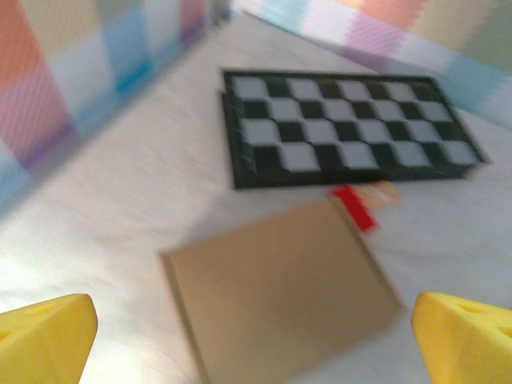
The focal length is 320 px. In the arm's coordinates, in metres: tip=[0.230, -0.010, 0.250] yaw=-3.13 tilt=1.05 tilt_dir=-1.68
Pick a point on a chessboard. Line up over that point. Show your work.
Chessboard: at (301, 128)
Going straight down, the gripper lands at: (205, 367)
Error right in the image ≈ 0.103 m
Error up in the image ≈ 0.274 m
Image right, in the arm's axes = (cos(yaw), sin(yaw)) = (cos(-3.13), sin(-3.13)) = (-1.000, -0.012)
Image up, in the arm's axes = (-sin(yaw), cos(yaw)) = (0.012, -1.000)
Move = error right · image right + error up · image up = 0.103 · (-1.000, -0.012) + 0.274 · (0.012, -1.000) = (-0.100, -0.275) m
Goal = tip + move = (0.230, -0.010) + (-0.100, -0.275) = (0.130, -0.285) m
Distance to move = √((-0.100)² + (-0.275)²) = 0.293 m
Already lined up (within 0.02 m)? 0.293 ≥ 0.02, so no
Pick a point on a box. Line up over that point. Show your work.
Box: at (278, 294)
Going straight down, the gripper lands at: (205, 367)
Error right in the image ≈ 0.062 m
Error up in the image ≈ 0.060 m
Image right, in the arm's axes = (cos(yaw), sin(yaw)) = (cos(-3.13), sin(-3.13)) = (-1.000, -0.012)
Image up, in the arm's axes = (-sin(yaw), cos(yaw)) = (0.012, -1.000)
Move = error right · image right + error up · image up = 0.062 · (-1.000, -0.012) + 0.060 · (0.012, -1.000) = (-0.061, -0.061) m
Goal = tip + move = (0.230, -0.010) + (-0.061, -0.061) = (0.169, -0.071) m
Distance to move = √((-0.061)² + (-0.061)²) = 0.086 m
Already lined up (within 0.02 m)? 0.086 ≥ 0.02, so no
